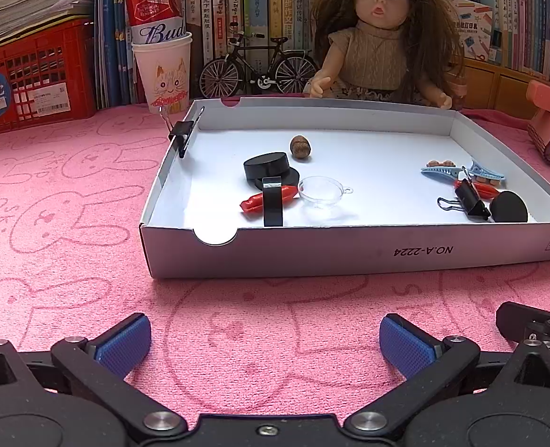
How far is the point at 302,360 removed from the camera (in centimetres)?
14.6

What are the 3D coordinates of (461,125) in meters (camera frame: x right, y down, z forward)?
(0.216, -0.114, 0.357)

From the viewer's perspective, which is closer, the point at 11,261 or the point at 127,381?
the point at 127,381

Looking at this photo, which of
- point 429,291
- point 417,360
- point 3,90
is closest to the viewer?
point 417,360

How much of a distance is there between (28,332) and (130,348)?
0.256ft

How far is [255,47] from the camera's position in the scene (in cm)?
45.6

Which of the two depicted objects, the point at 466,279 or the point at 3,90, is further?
the point at 3,90

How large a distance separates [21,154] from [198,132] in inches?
8.87

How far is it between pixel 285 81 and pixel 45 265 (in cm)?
40.0

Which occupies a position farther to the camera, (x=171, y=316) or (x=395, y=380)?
(x=171, y=316)

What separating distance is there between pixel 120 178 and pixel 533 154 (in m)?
0.50

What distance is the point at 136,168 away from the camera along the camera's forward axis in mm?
293

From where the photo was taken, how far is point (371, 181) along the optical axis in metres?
0.28

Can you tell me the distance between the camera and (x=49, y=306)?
161mm

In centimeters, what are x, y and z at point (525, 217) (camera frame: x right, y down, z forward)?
(19.3, -0.6, 22.3)

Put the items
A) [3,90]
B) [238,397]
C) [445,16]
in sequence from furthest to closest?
[3,90] > [445,16] > [238,397]

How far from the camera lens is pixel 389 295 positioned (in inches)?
7.01

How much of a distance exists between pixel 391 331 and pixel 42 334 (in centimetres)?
16.7

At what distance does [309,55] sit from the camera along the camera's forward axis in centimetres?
47.0

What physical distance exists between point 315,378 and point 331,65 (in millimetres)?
375

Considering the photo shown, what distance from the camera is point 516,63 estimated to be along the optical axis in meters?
0.47

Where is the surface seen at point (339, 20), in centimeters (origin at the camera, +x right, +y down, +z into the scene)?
(8.2, -25.8, 38.9)

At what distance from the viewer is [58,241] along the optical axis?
0.21 m
